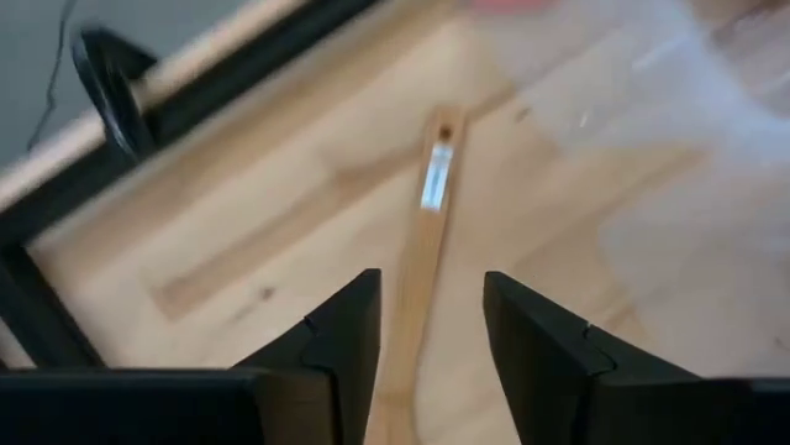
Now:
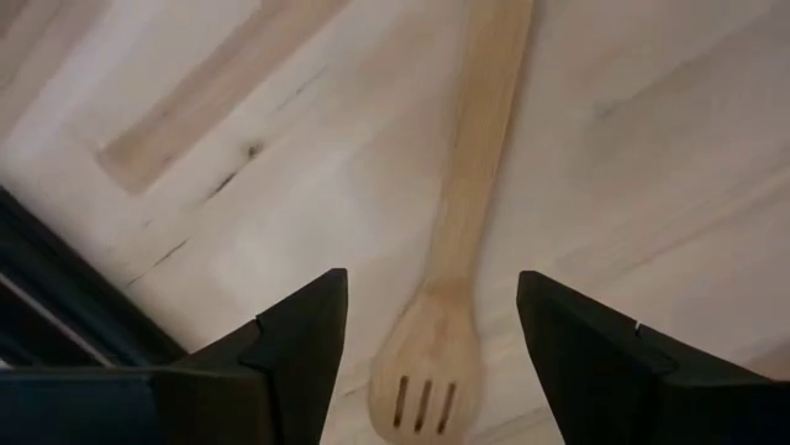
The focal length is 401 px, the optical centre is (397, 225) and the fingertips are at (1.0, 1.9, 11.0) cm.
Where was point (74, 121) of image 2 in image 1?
[145, 267]
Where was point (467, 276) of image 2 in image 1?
[409, 390]
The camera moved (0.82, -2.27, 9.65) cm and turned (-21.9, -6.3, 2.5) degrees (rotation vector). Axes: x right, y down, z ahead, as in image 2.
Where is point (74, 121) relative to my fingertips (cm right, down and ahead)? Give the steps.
Match in image 1: (145, 267)
Lens distortion: small
Corrected for the turn = (145, 267) rotated by (21.9, 6.3, -2.5) degrees = (196, 123)
Disparity in x = 196 − 74 = 122 px
Pixels from centre = 196 − 397 = -201 px
Depth = (focal length × move right − pixels from centre × move ahead) ÷ disparity = (401 × 0.82 − (-201) × 9.65) ÷ 122 = (328.82 − (-1939.65)) ÷ 122 = 2268.47 ÷ 122 = 18.6 cm
Right of the camera ≈ -15.2 cm
Down from the camera ≈ -4.9 cm
From the fingertips = (right, down, depth) − fingertips = (-15.2, -4.9, 18.6) − (1.0, 1.9, 11.0) = (-16.2, -6.8, 7.6) cm
Between the fingers? no
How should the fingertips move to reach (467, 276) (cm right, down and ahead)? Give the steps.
Match in image 1: (409, 390)
Lens distortion: small
Corrected for the turn = (409, 390) rotated by (21.9, 6.3, -2.5) degrees = (455, 227)
Disparity in y = 227 − 276 = -49 px
Pixels from centre = 227 − 225 = 2 px
Depth = (focal length × move down − pixels from centre × move ahead) ÷ disparity = (401 × (-2.27) − 2 × 9.65) ÷ (-49) = (-910.27 − 19.3) ÷ (-49) = -929.57 ÷ (-49) = 19.0 cm
Right of the camera = (x − centre x) × depth ÷ focal length = (467 − 397) × 19.0 ÷ 401 = 3.3 cm
Down from the camera = (y − centre y) × depth ÷ focal length = (276 − 225) × 19.0 ÷ 401 = 2.4 cm
From the fingertips = (right, down, depth) − fingertips = (3.3, 2.4, 19.0) − (1.0, 1.9, 11.0) = (2.3, 0.5, 8.0) cm
Between the fingers? no
